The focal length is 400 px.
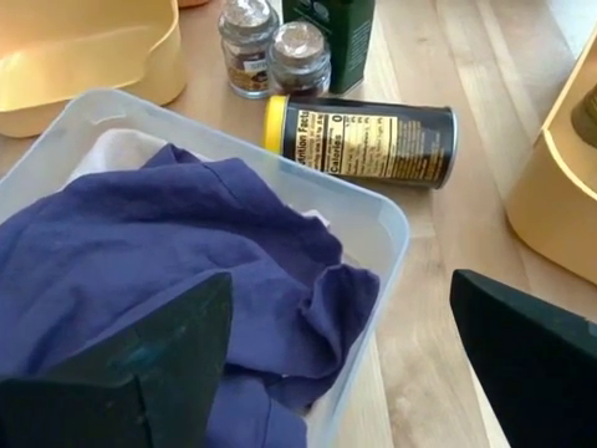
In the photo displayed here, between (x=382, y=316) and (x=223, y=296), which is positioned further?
(x=382, y=316)

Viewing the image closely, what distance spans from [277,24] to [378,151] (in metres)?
0.108

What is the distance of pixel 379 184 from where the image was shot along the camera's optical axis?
26.4cm

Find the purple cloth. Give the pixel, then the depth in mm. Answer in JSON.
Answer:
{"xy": [129, 249], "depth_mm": 171}

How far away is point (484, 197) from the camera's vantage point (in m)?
0.261

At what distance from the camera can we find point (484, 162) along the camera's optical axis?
272 millimetres

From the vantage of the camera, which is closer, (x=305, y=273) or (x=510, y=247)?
(x=305, y=273)

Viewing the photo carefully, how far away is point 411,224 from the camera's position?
0.253 metres

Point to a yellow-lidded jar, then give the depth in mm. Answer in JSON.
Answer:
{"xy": [367, 135], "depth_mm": 227}

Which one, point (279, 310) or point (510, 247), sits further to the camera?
point (510, 247)

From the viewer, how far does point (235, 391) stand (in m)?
0.146

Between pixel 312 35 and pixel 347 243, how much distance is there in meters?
0.128

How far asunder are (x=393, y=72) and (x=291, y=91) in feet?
0.315

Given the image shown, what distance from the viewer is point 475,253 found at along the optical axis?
245 mm

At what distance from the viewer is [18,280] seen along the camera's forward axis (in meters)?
0.165

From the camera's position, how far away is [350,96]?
297 millimetres

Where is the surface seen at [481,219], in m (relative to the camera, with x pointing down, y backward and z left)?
(-0.003, -0.254, -0.116)

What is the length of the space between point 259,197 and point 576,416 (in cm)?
14.4

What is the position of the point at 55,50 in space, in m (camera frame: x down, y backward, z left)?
(-0.134, -0.310, 0.187)

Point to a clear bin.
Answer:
(396, 237)
